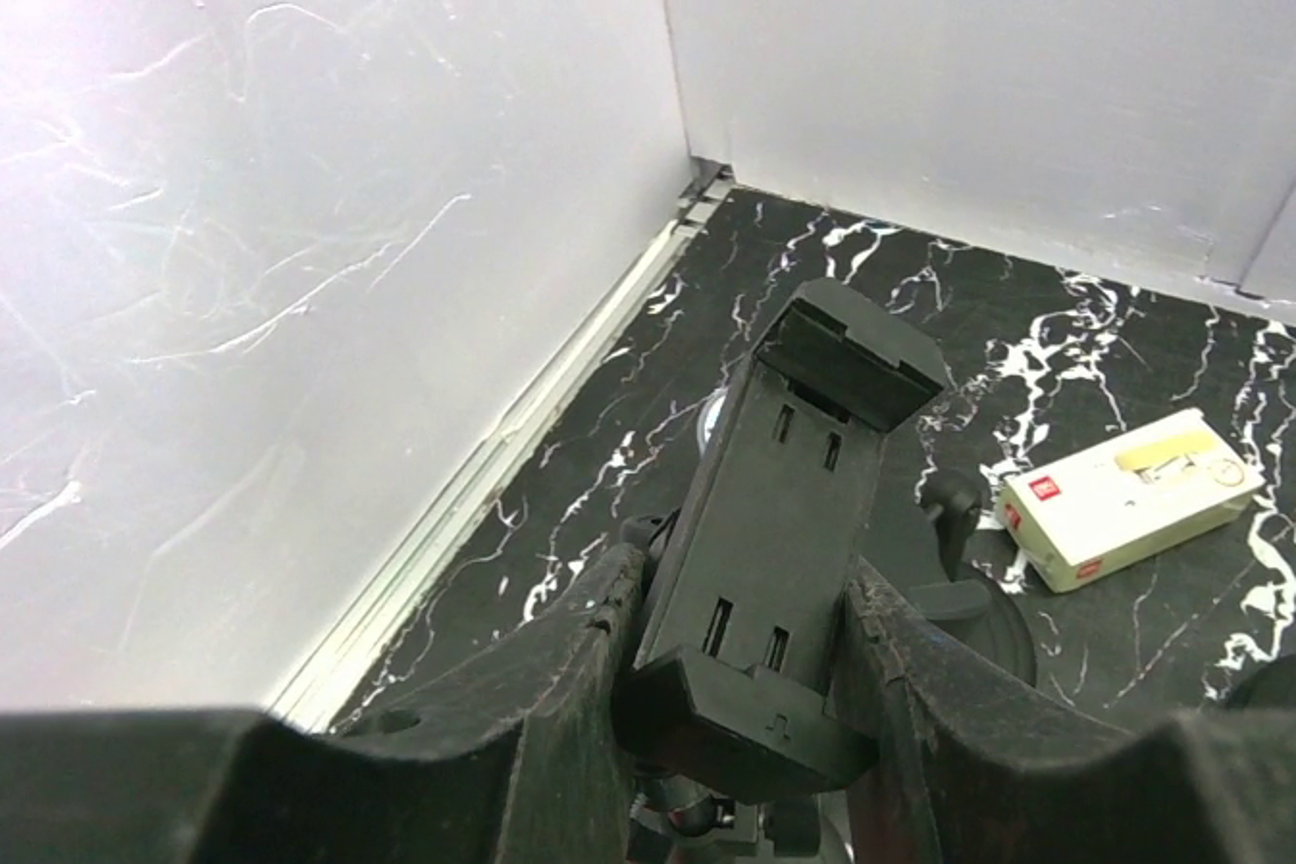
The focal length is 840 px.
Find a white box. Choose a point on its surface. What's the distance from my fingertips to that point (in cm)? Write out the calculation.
Where the fingertips would meet: at (738, 569), depth ≈ 14.9 cm
White box: at (1154, 485), depth ≈ 40.4 cm
Forward = object depth - fingertip depth = 40.4 - 14.9 = 25.5 cm
Right of the fingertips ≈ 19.9 cm
Down from the fingertips ≈ -1.0 cm
Distance = sqrt(forward^2 + right^2 + down^2) = sqrt(25.5^2 + 19.9^2 + (-1.0)^2) = 32.4 cm
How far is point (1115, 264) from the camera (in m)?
0.540
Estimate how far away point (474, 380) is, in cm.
51.0
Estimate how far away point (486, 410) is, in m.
0.529
